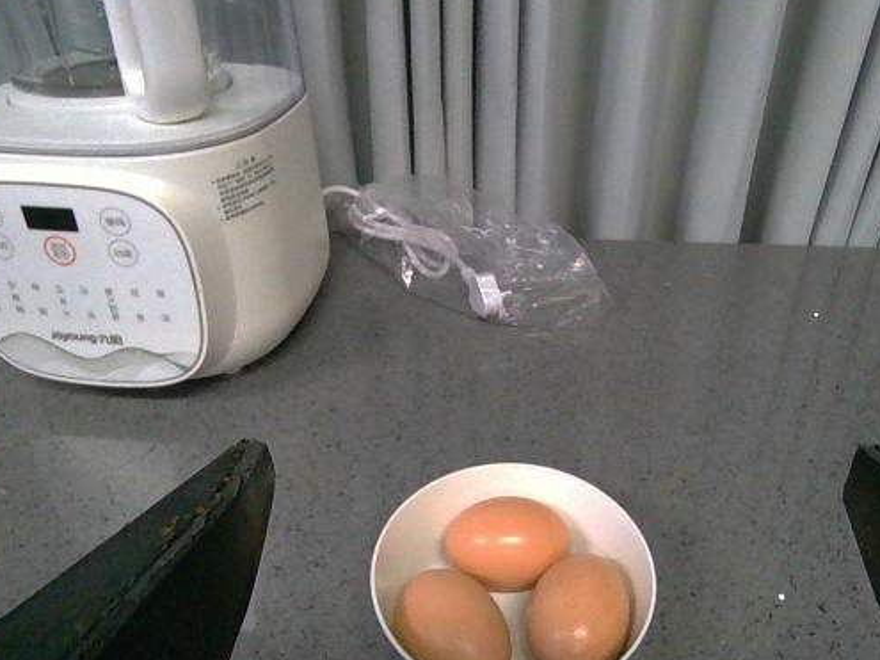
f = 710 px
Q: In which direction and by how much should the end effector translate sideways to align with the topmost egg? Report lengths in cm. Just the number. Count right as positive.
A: -0.3
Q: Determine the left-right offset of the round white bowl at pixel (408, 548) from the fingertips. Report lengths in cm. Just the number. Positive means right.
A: -4.5
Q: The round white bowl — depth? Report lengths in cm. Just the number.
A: 31.8
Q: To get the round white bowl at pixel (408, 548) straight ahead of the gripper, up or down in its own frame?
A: down
